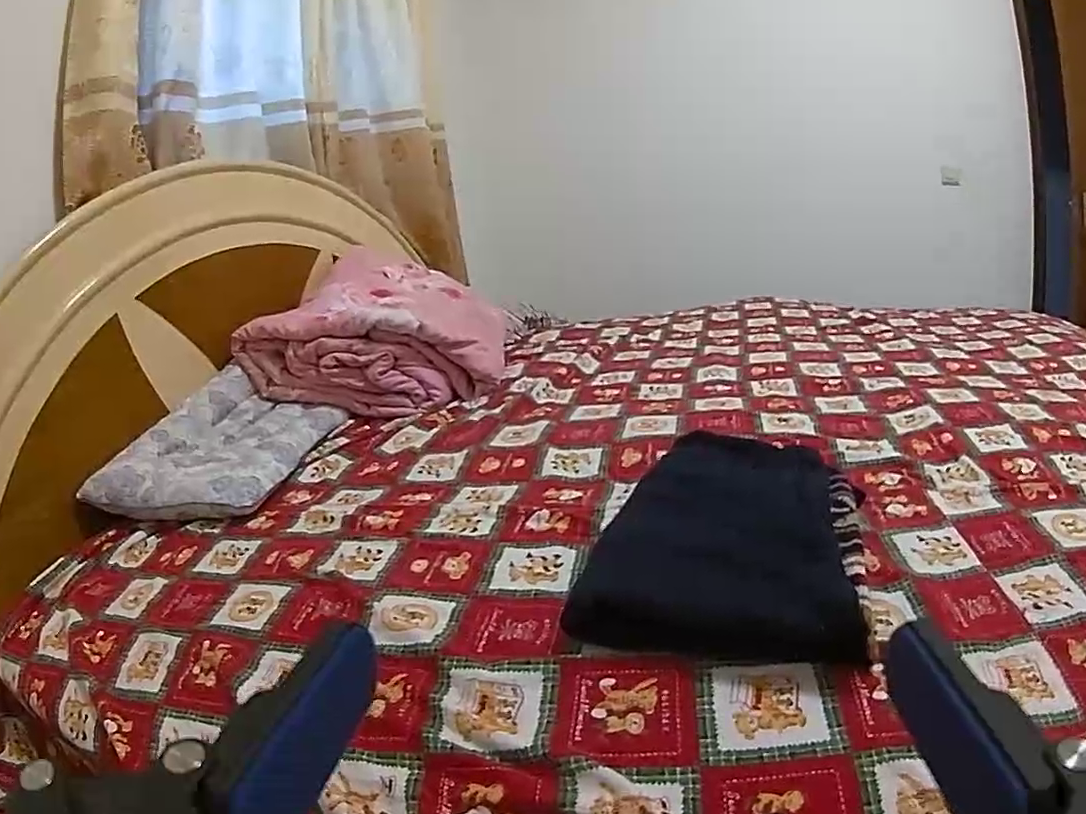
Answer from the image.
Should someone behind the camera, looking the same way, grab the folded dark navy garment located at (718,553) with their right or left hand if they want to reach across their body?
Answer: Left.
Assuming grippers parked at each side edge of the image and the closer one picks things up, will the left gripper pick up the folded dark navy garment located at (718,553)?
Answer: No.
